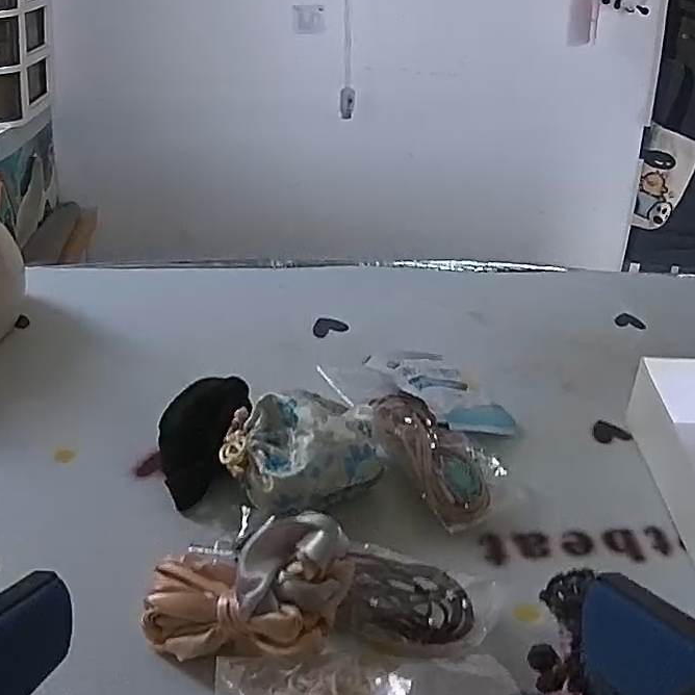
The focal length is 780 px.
Horizontal move in the image needed to bring the black pouch at x=205, y=436 to the blue floral pouch at x=314, y=452: right.
Toward the black pouch at x=205, y=436, the tan satin scrunchie at x=215, y=613 needs a camera-frame move of 1.9cm to the left, 7.1cm up and 9.9cm forward.
The way the tan satin scrunchie must go, vertically in the frame, to land at the blue floral pouch at x=314, y=452 is up.
